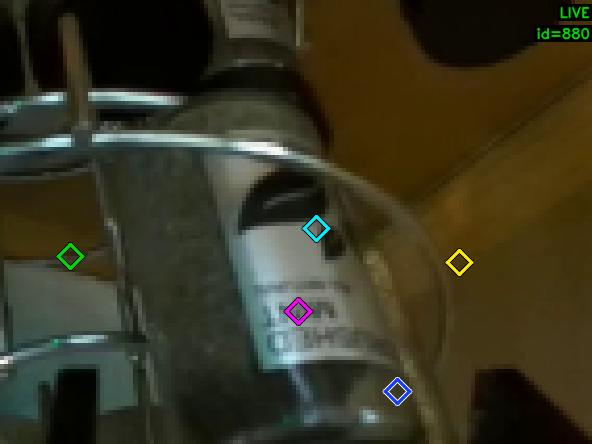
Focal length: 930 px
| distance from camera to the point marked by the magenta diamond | 147 mm |
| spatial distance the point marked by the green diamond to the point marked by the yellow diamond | 175 mm |
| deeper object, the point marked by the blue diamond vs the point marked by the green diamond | the point marked by the green diamond |
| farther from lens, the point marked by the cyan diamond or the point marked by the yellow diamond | the point marked by the yellow diamond |
